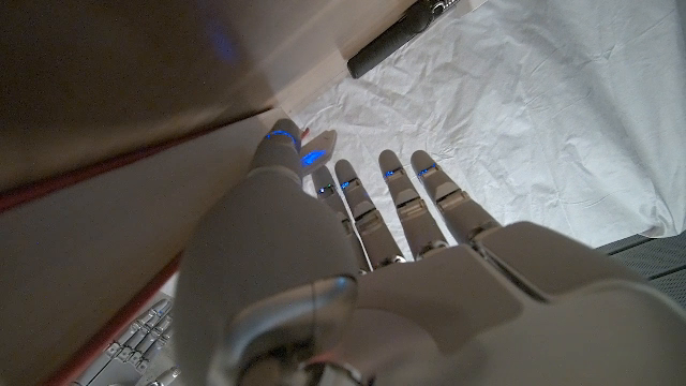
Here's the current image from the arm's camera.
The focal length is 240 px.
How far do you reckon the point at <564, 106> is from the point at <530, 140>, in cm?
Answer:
10.2 cm
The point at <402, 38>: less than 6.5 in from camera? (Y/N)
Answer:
N
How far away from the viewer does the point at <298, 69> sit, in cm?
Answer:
14.5 cm
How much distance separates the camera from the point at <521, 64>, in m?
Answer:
0.602 m
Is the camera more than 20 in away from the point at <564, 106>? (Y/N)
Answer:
Y
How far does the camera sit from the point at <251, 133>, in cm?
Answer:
16.4 cm
